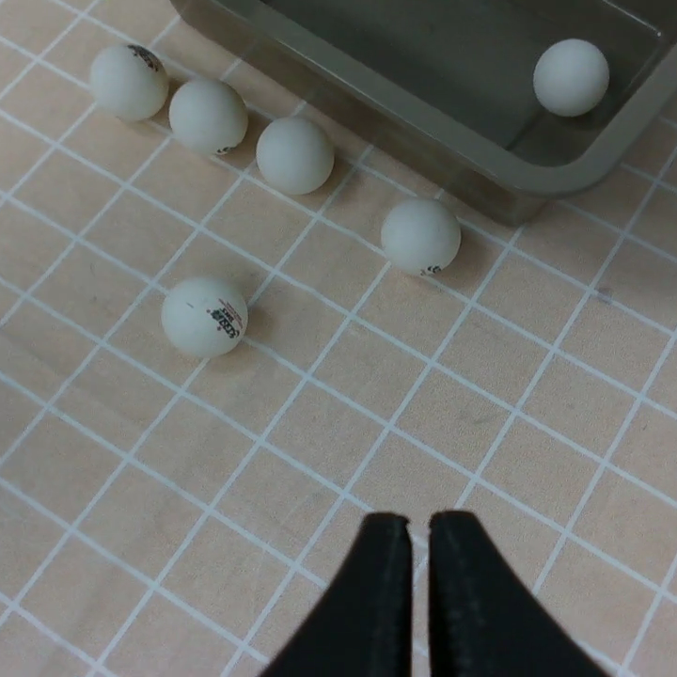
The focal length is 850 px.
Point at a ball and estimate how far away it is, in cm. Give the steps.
Location: (206, 316)
Opposite edges: (165, 298), (242, 336)
Span in pixels = sqrt((242 - 165)^2 + (336 - 298)^2) = 86 px
True span: about 3.9 cm
Distance from the camera = focal length * true span / span in pixels = 850 * 3.9 / 86 = 38.5 cm
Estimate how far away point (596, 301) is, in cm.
43.7
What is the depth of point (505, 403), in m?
0.415
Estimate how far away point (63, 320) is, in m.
0.427
